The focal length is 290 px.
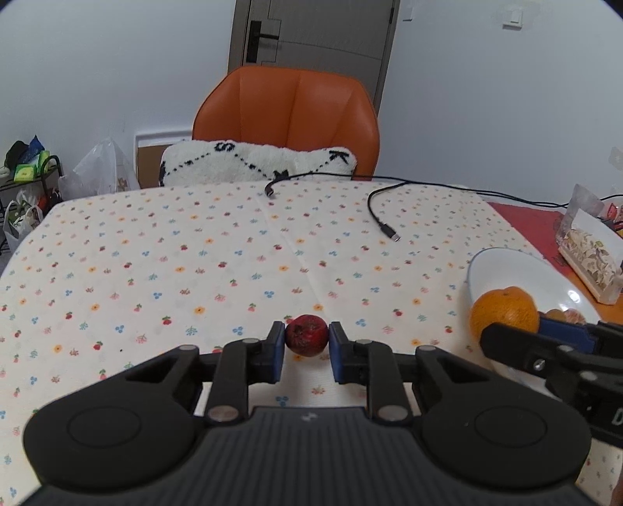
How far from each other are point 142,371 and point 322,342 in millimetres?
92

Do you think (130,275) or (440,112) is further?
(440,112)

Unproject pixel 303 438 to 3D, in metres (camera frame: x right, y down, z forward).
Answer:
(-0.001, 0.037, 0.052)

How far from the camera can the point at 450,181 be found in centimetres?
111.7

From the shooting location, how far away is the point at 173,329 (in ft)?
0.595

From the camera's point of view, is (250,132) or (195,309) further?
(250,132)

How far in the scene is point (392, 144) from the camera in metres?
1.477

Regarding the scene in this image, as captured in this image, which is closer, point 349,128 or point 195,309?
point 195,309

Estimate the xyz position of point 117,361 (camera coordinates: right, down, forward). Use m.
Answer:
(-0.125, 0.067, 0.151)

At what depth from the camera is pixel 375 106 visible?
1.523m

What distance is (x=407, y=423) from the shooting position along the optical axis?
0.187 feet

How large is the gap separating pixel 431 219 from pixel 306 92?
0.528 meters

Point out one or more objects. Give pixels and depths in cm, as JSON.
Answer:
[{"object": "white cushion", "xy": [257, 164], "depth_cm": 63.7}, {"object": "small dark red fruit", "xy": [307, 339], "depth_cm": 14.4}, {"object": "orange chair", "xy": [288, 117], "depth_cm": 71.1}, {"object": "plate", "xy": [506, 269], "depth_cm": 25.2}]

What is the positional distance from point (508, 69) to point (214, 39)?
131.2cm

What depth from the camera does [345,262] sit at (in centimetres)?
26.8

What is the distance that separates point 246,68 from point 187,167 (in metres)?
0.336

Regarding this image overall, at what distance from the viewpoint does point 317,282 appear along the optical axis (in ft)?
0.789

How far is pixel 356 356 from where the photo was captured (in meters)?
0.106
